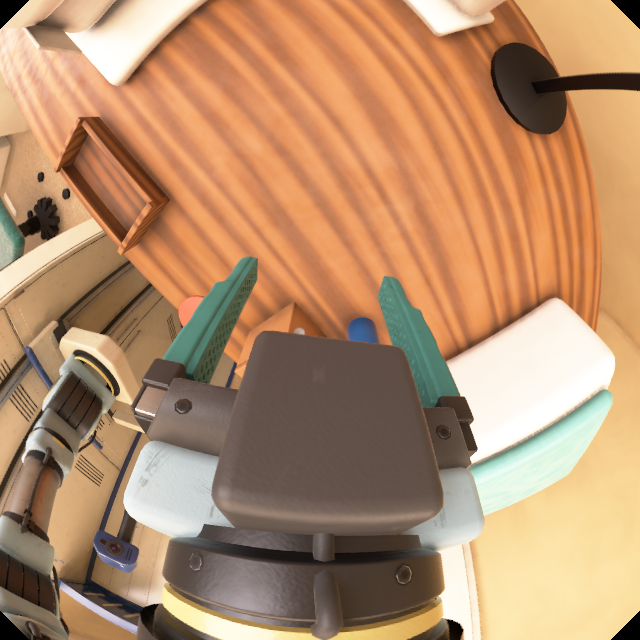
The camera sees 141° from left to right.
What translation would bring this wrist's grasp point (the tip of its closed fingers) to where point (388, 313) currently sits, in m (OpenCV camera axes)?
(0.039, 0.024, -0.022)

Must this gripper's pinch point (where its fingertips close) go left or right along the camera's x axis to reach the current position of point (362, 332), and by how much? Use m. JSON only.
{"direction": "right", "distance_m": 0.067}

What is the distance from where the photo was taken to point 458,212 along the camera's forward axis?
0.33 m

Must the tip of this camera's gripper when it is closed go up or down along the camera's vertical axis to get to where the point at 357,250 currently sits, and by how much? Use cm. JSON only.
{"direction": "up", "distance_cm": 7.5}

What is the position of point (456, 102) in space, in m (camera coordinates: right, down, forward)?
(0.187, -0.298, 0.233)

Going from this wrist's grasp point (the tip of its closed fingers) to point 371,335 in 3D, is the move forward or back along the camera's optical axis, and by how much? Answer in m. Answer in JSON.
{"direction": "forward", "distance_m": 0.232}

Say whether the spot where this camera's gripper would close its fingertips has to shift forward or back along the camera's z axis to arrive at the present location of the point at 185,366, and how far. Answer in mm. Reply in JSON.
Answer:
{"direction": "back", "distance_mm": 88}

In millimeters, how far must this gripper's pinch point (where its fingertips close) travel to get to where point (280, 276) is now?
246

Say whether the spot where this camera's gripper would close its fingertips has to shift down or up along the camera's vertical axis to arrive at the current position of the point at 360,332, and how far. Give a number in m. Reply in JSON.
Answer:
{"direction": "down", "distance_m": 0.047}

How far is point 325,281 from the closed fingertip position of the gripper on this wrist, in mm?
241

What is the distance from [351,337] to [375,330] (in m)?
0.04

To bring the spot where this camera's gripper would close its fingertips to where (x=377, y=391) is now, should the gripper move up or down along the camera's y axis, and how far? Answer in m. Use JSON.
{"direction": "down", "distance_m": 0.039}

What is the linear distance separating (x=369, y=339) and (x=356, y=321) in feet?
0.17

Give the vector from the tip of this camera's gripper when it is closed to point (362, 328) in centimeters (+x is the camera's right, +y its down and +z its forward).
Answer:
(6.8, 4.1, 24.5)

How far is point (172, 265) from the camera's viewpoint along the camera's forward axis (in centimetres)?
39.0

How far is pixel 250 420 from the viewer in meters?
0.03

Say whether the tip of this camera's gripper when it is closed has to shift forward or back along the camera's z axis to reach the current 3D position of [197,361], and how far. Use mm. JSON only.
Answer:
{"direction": "back", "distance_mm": 84}

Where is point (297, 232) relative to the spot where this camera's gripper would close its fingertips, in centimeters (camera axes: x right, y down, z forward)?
(-3.2, -9.8, 19.4)

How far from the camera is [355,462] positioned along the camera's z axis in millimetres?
31

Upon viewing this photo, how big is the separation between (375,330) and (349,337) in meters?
0.04
